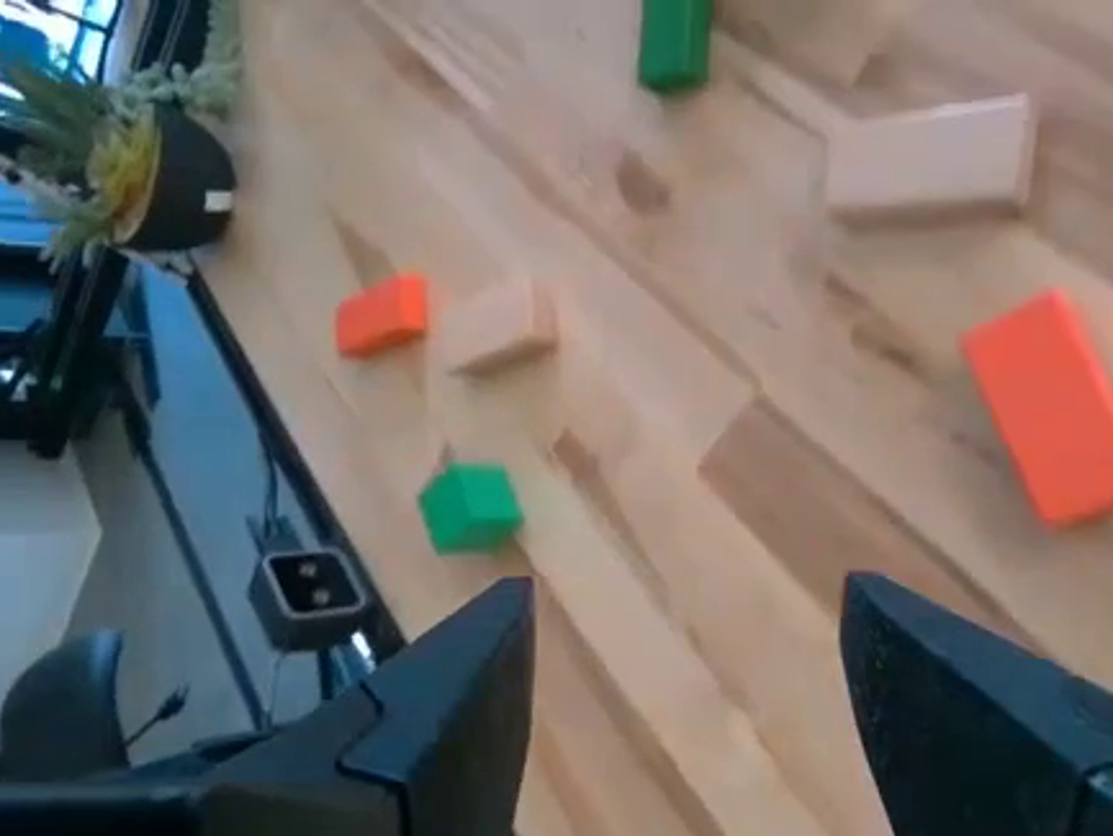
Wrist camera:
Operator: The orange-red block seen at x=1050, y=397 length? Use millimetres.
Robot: Roughly 60 mm at its longest.
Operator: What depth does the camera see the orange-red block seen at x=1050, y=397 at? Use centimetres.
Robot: I'd estimate 22.9 cm.
